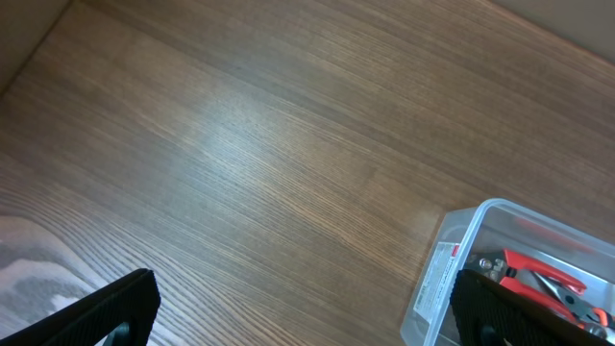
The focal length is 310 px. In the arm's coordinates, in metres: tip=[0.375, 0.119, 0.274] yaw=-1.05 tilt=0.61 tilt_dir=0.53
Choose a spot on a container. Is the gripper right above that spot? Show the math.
Container: pixel (490, 227)
Where the gripper would land: (308, 237)
Gap right in the picture ≈ 0.222 m
Gap up in the picture ≈ 0.013 m
Picture right, in the arm's axes = (cos(yaw), sin(yaw)) = (cos(-1.05), sin(-1.05)) = (0.498, -0.867)
Picture up, in the arm's axes = (-sin(yaw), cos(yaw)) = (0.867, 0.498)
Move = gap right × picture right + gap up × picture up = 0.222 × (0.498, -0.867) + 0.013 × (0.867, 0.498) = (0.122, -0.186) m
Goal = tip + move = (0.375, 0.119) + (0.122, -0.186) = (0.497, -0.067) m
Distance to move = √(0.122² + (-0.186)²) = 0.222 m
Lined up (within 0.02 m)? 0.222 ≥ 0.02, so no
